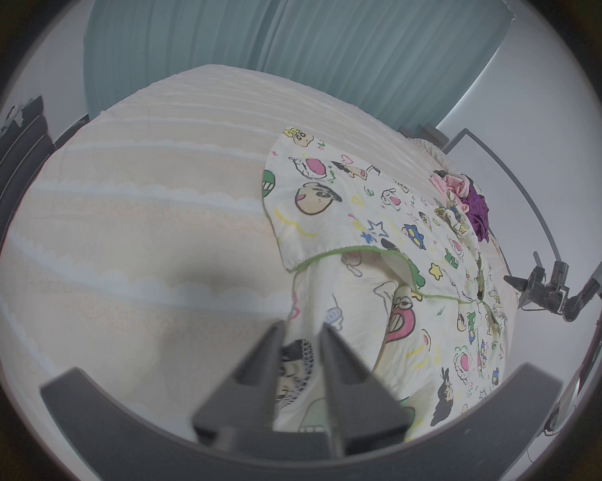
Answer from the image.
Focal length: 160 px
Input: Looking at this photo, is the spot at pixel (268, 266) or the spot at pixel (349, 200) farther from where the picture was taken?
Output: the spot at pixel (349, 200)
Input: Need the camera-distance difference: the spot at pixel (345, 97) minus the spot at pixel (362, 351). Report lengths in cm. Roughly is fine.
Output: 92 centimeters
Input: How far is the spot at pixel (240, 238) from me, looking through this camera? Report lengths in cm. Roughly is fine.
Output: 11 centimeters
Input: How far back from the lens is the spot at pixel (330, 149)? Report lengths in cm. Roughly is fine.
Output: 24 centimeters
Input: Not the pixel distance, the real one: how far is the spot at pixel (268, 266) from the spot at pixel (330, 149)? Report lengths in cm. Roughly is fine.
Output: 22 centimeters
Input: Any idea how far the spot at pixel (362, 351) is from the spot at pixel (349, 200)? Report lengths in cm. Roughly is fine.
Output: 14 centimeters
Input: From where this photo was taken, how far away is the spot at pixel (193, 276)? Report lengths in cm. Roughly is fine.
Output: 9 centimeters
